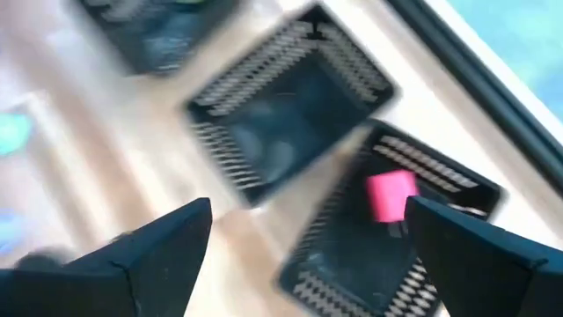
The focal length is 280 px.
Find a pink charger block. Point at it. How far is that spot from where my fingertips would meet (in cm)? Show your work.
Where the fingertips would meet: pixel (315, 206), depth ≈ 10.9 cm
Pink charger block: pixel (391, 186), depth ≈ 23.3 cm
Ahead = object depth - fingertip depth = 23.3 - 10.9 = 12.4 cm
Right of the fingertips ≈ 7.5 cm
Down from the fingertips ≈ 0.5 cm
Straight-line distance = sqrt(ahead^2 + right^2 + down^2) = sqrt(12.4^2 + 7.5^2 + 0.5^2) = 14.5 cm
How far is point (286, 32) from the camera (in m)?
0.248
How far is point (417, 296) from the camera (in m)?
0.241
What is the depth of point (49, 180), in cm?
31.3
